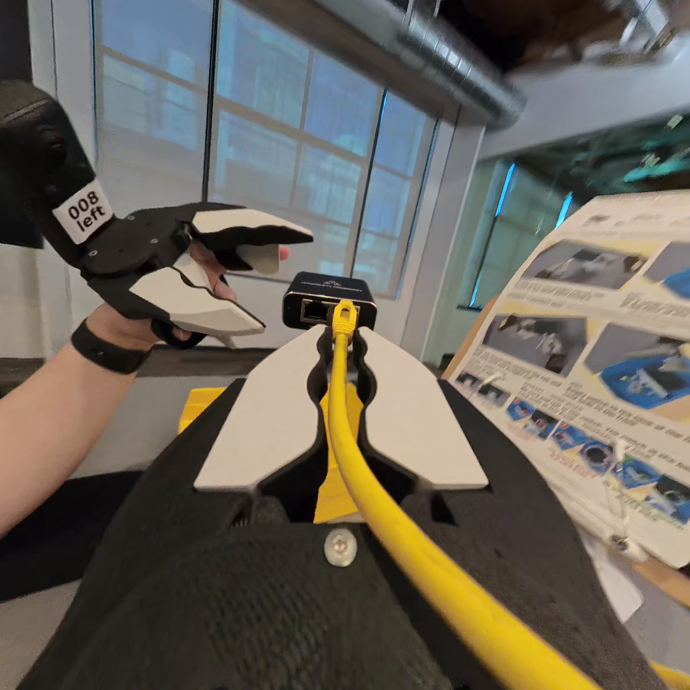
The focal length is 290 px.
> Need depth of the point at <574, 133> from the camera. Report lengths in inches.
92.9 inches, roughly.
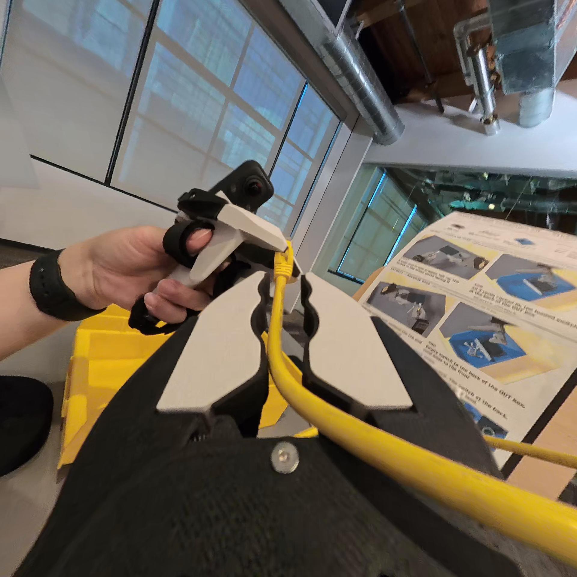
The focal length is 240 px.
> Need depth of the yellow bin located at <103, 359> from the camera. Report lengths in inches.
15.2 inches, roughly.
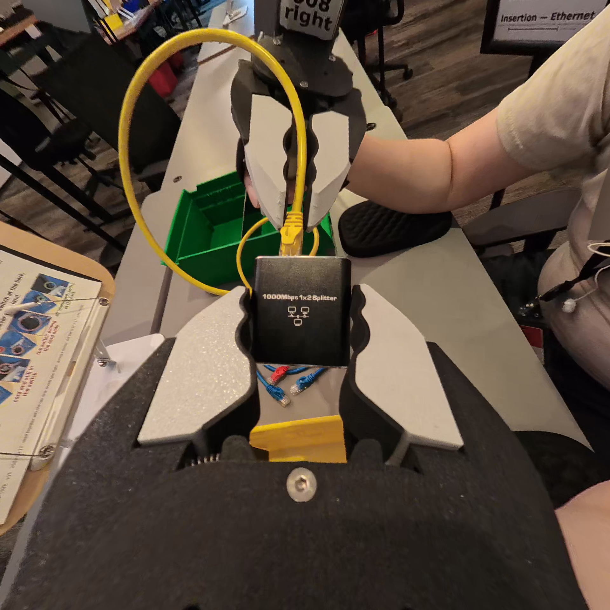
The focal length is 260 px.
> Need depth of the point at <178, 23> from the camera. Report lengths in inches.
173.4 inches, roughly.
